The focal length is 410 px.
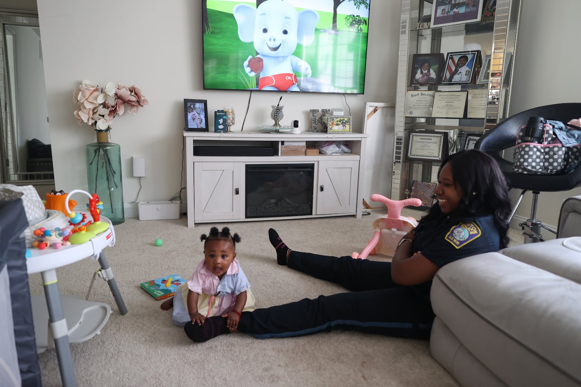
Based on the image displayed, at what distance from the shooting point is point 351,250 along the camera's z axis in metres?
2.71

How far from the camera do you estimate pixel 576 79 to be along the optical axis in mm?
2805

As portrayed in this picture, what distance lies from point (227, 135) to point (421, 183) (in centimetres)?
175

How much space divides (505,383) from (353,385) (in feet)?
1.55

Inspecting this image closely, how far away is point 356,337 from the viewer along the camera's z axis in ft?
5.50

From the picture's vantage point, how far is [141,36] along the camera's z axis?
3227mm

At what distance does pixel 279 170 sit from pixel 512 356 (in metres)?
2.38

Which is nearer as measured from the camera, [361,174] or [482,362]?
[482,362]

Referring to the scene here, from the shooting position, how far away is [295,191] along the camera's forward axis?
3381 mm

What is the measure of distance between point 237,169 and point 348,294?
1.74 m

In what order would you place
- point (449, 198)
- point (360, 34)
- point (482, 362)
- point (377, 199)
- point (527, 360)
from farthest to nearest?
point (360, 34) → point (377, 199) → point (449, 198) → point (482, 362) → point (527, 360)

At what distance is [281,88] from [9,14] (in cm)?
290

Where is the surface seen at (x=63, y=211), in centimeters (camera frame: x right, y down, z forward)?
(-86, 7, 156)

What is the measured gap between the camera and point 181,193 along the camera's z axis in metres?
3.54

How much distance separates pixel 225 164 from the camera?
3.14 m

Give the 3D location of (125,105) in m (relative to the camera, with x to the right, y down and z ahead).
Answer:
(-1.30, -0.69, 3.24)

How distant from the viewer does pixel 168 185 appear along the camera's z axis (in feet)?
11.4

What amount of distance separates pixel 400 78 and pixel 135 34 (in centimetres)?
221

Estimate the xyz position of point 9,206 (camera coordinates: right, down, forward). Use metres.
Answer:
(-0.73, 0.03, 1.06)

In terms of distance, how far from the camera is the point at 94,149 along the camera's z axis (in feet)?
10.4

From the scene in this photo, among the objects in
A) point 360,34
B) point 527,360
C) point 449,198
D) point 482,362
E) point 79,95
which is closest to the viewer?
point 527,360

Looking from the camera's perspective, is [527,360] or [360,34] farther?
[360,34]
